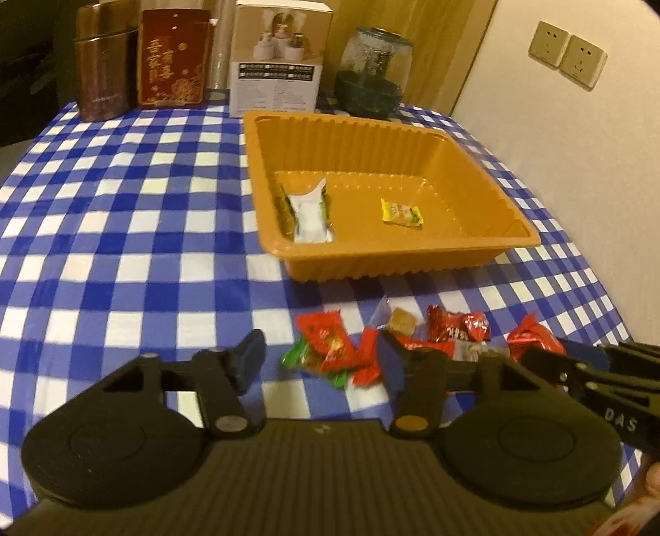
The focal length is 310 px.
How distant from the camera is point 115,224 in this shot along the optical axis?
23.8 centimetres

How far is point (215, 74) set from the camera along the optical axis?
0.466 m

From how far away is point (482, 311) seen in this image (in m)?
0.263

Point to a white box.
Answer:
(281, 62)

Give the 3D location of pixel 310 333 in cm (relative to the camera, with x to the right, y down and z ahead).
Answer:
(-0.7, 4.7, 19.3)

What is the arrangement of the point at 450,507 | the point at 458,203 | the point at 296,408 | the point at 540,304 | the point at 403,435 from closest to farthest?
the point at 450,507 < the point at 403,435 < the point at 296,408 < the point at 540,304 < the point at 458,203

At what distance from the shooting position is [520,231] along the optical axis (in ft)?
0.887

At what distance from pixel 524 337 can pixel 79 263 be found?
1.138ft

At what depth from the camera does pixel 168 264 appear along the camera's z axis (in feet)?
0.742

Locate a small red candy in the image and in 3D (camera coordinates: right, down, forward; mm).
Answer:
(330, 342), at (5, 51, 185)

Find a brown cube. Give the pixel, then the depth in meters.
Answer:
(402, 322), 0.224 meters

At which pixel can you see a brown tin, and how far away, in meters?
(103, 74), 0.300 meters

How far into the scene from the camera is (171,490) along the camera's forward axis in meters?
0.037

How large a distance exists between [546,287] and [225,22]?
648 millimetres

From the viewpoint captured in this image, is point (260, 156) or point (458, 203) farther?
point (458, 203)

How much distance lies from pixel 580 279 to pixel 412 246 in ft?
1.184

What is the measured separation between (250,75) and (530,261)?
1.521 feet

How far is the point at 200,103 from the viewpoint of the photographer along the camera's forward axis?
41.4 centimetres

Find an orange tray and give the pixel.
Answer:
(413,256)

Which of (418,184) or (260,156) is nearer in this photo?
(260,156)

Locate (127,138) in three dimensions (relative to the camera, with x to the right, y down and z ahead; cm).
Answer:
(-26.1, -16.3, 32.9)

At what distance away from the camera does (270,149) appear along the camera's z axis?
0.320 meters

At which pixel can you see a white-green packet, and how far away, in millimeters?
(309,210), 265 millimeters
